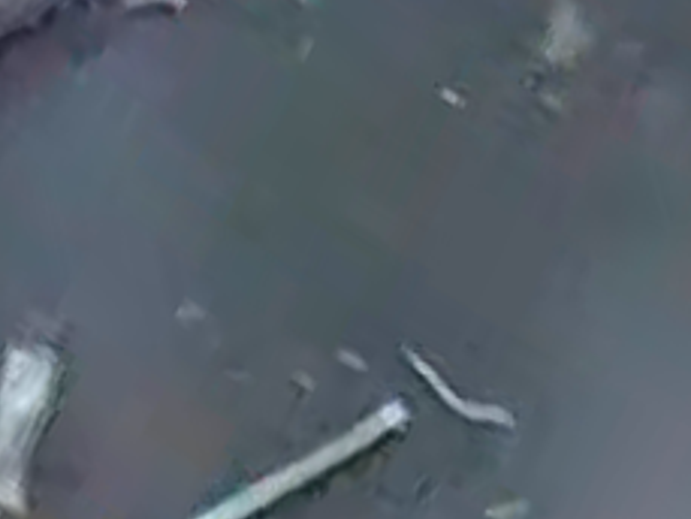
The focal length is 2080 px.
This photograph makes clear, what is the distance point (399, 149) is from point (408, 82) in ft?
0.144

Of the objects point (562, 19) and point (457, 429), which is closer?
point (457, 429)

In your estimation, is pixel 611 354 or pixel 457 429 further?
pixel 611 354

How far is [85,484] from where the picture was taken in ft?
4.073

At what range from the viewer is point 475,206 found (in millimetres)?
1333

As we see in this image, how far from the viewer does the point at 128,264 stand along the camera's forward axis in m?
1.265

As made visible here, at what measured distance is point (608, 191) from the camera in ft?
4.320

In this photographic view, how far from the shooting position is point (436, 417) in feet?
3.066

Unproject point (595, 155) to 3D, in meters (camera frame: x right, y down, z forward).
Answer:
(0.158, -0.066, 1.306)

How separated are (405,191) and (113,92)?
0.650ft

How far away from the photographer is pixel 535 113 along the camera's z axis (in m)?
1.304

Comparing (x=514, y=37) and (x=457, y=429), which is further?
(x=514, y=37)

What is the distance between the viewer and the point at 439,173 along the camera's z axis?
1333 mm

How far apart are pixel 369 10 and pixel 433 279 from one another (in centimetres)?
17.9

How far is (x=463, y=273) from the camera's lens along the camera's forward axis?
1347mm

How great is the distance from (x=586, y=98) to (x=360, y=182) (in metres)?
0.165

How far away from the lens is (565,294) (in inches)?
52.82

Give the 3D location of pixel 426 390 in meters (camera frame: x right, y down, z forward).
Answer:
(0.037, 0.059, 0.940)

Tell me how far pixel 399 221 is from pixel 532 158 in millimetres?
99

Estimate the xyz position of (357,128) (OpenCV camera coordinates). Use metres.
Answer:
(0.008, -0.086, 1.372)

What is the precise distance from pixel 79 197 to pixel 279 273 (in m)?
0.139
